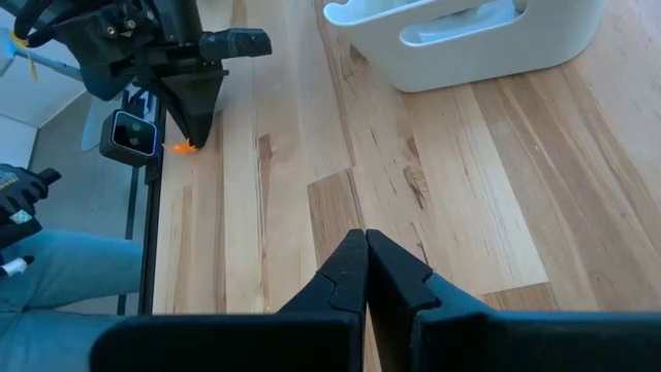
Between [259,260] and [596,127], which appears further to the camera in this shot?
[259,260]

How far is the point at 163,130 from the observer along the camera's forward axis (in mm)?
389

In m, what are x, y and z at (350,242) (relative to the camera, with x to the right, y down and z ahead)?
(0.004, 0.015, 0.094)

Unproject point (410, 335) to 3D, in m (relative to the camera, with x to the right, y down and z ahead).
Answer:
(0.013, 0.027, 0.061)

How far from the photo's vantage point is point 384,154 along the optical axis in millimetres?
233

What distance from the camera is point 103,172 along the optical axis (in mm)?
2243

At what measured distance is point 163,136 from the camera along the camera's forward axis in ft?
1.262

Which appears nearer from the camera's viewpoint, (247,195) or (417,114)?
(417,114)

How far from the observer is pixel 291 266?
0.244m

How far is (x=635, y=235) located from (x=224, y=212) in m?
0.278

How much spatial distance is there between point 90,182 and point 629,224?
2.830 meters

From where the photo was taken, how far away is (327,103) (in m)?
0.273

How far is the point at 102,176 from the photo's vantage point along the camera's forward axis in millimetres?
2237

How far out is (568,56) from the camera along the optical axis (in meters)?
0.184

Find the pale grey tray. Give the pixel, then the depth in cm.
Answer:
[465,42], 17.7 cm

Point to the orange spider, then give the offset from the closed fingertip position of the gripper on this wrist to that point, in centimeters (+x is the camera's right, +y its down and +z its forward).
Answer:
[183,147], offset (-17.3, -6.0, 24.5)

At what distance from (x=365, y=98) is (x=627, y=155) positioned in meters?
0.161

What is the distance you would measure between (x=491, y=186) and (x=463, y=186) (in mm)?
15

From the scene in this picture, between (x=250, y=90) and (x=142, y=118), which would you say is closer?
(x=250, y=90)
